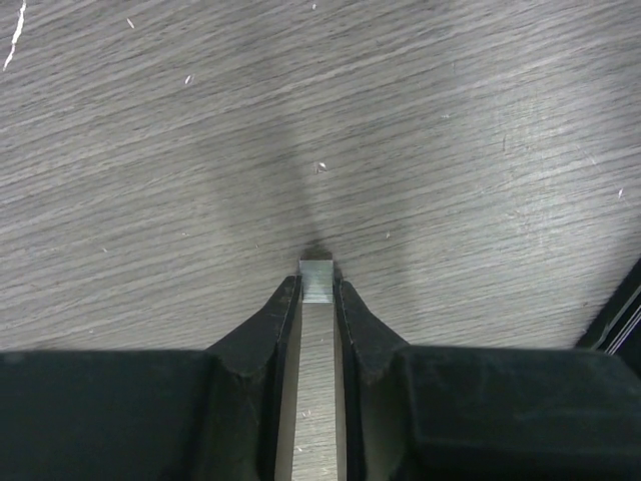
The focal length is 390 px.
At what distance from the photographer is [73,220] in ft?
0.514

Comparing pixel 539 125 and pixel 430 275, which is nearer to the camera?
pixel 539 125

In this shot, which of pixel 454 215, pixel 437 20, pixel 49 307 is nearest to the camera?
pixel 437 20

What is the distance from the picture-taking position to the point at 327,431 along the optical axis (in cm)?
18.3

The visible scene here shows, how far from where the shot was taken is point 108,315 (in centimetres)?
17.1

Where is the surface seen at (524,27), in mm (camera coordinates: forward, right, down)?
(119, 62, -66)

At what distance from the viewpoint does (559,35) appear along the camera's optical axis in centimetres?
11.9

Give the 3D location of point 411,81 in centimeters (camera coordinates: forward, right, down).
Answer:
(12.7, 2.9, -5.2)

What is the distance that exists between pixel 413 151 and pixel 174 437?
12.2 centimetres

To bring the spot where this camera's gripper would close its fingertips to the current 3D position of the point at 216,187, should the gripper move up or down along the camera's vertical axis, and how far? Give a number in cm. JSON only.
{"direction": "up", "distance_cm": 3.7}

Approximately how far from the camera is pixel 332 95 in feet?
0.430

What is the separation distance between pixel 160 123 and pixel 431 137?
95 millimetres

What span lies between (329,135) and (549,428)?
118mm

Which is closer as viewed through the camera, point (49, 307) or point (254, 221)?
point (254, 221)

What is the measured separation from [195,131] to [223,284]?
60 mm

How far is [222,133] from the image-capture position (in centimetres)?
13.9

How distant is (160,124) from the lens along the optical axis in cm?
14.0

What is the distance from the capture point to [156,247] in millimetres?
157

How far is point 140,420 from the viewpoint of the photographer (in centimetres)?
3.1

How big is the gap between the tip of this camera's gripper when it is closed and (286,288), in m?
0.021

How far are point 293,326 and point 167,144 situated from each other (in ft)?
0.273

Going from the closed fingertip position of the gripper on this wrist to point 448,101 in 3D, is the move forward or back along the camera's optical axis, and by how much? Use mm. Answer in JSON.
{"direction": "back", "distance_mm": 21}

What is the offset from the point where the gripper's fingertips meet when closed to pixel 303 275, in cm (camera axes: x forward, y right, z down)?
(0.2, -0.4, -0.4)

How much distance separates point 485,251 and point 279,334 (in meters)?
0.091

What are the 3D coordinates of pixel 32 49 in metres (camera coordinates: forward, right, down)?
(0.135, -0.100, -0.067)

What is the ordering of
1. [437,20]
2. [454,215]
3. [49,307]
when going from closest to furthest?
[437,20]
[454,215]
[49,307]

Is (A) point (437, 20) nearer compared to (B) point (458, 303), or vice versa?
(A) point (437, 20)
